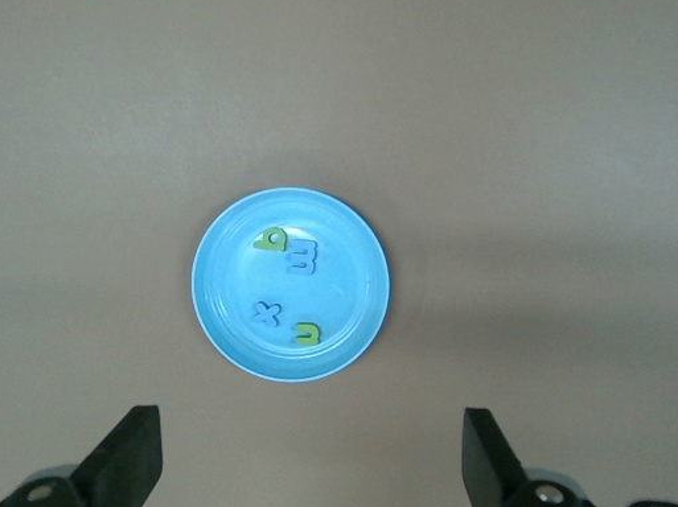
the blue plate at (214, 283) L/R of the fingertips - left
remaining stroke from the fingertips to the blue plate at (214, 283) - 36.9 centimetres
